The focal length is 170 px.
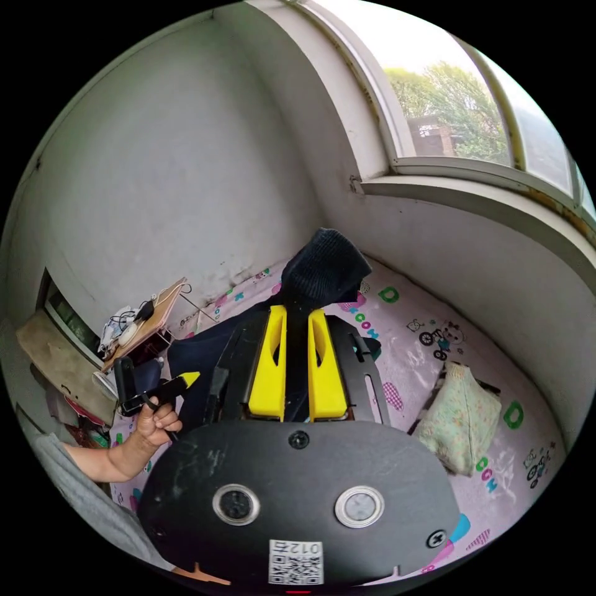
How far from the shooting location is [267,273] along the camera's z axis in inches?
64.57

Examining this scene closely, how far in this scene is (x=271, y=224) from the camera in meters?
1.443

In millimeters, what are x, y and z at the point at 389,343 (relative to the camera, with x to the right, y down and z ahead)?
(477, 203, 816)

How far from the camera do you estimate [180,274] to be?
1.317 m

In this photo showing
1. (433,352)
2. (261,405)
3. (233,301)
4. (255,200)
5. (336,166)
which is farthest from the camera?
(233,301)

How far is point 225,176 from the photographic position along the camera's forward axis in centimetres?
105.7

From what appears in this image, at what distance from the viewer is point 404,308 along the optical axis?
922mm

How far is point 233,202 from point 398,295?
4.597 feet

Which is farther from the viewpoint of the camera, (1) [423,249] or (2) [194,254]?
(2) [194,254]

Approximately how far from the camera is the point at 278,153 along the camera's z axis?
1.092m

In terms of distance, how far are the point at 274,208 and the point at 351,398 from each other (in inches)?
62.08

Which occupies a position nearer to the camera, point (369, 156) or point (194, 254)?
point (369, 156)

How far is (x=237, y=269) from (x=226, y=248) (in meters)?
0.236

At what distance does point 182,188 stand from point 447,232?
167.8 cm

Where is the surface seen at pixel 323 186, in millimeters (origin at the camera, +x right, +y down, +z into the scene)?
(202, -932, 1189)

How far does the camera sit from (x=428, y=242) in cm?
70.2

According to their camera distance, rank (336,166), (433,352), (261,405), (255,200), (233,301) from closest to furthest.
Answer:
(261,405) → (433,352) → (336,166) → (255,200) → (233,301)

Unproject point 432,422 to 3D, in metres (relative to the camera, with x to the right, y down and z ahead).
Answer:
(0.426, 0.373, 0.371)

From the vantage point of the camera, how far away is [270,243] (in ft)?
5.082

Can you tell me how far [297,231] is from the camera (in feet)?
5.211

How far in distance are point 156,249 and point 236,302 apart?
2.759 feet

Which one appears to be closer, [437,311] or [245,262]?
[437,311]

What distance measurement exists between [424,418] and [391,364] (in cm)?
34.9
